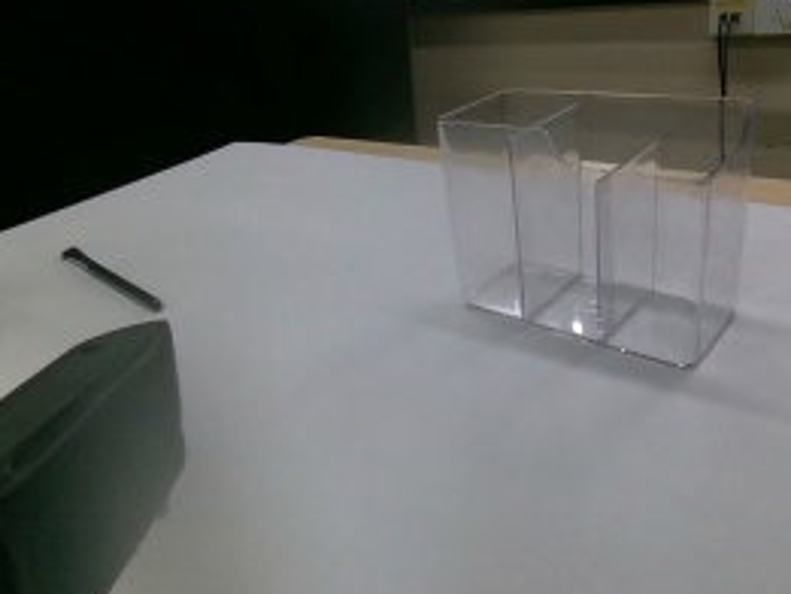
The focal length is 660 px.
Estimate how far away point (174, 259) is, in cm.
46.4
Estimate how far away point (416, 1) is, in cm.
133.1
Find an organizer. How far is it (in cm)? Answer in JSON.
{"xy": [592, 177], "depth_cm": 26.6}
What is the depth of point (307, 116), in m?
1.257
